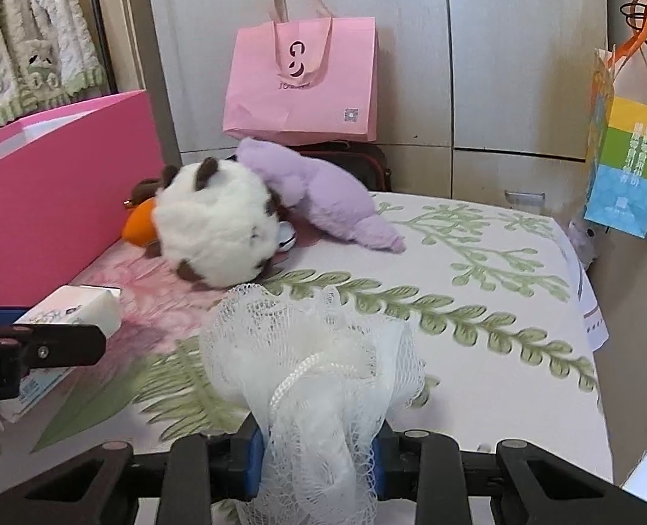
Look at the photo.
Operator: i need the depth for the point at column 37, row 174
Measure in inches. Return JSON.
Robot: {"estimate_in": 10.1}
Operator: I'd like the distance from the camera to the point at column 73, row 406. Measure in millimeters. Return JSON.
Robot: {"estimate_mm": 192}
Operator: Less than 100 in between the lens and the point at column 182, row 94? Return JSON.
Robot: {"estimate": true}
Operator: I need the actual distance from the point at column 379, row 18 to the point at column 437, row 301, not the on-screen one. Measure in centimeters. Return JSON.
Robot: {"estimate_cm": 82.9}
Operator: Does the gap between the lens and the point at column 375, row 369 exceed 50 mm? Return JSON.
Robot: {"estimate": true}
